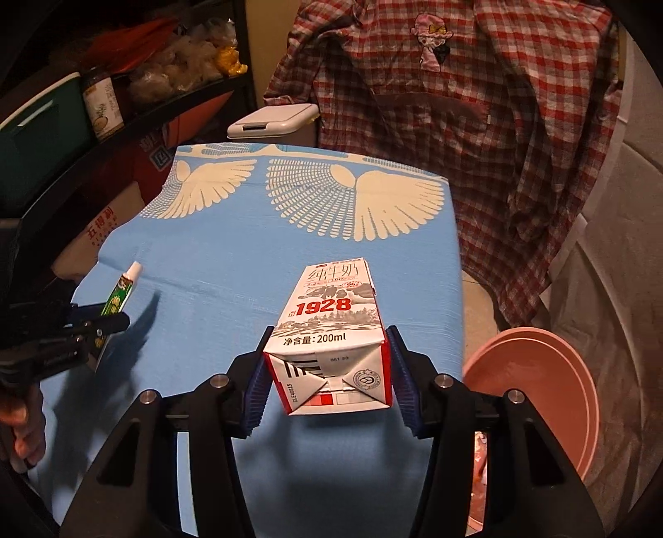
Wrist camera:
Question: Tell me: the spot at pixel (189, 244) or the spot at pixel (314, 488), which is nearer the camera?
Answer: The spot at pixel (314, 488).

Question: If you measured from the camera, would the spot at pixel (327, 116) or the spot at pixel (188, 272) be closer?
Answer: The spot at pixel (188, 272).

Question: So how far away from us is the spot at pixel (252, 175) in this picture?
Answer: 367 mm.

Question: Could you estimate how far the spot at pixel (449, 195) is from the camera?
Answer: 336 mm.

Question: How far away does the spot at pixel (473, 311) sit from the point where this was shot?
Answer: 581 mm.

